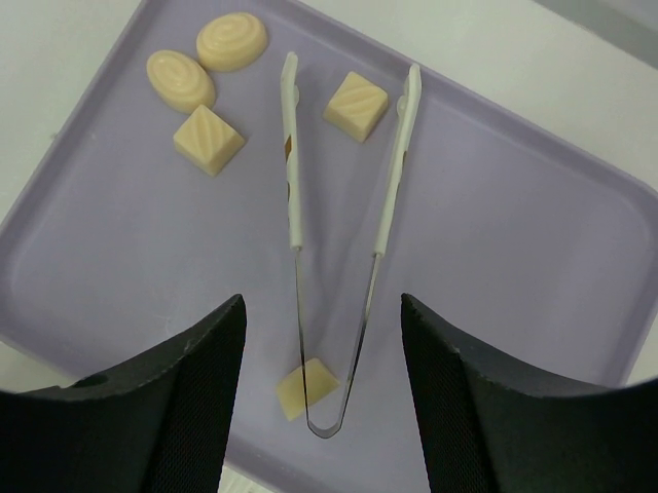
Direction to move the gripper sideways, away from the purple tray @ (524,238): left.
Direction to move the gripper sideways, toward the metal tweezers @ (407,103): right.
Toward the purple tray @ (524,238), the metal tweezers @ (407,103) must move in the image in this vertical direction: down.
